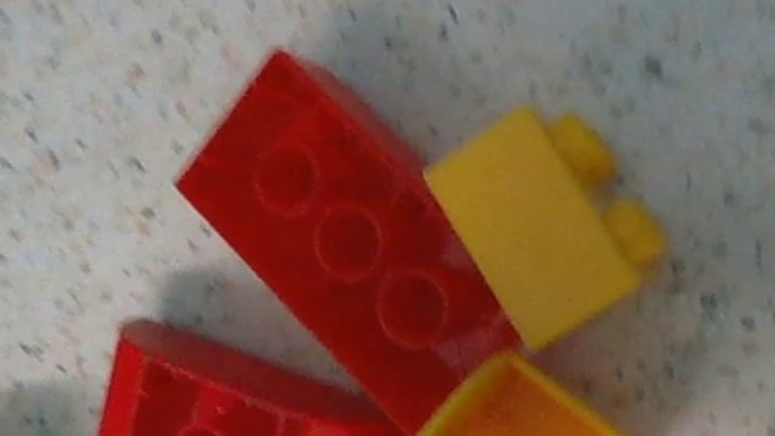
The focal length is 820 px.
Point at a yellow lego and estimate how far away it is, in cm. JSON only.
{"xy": [561, 255], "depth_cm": 11.8}
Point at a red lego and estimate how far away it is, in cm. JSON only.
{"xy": [301, 180], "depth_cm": 14.1}
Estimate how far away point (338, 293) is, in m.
0.14
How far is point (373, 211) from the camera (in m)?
0.14
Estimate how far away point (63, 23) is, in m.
0.18
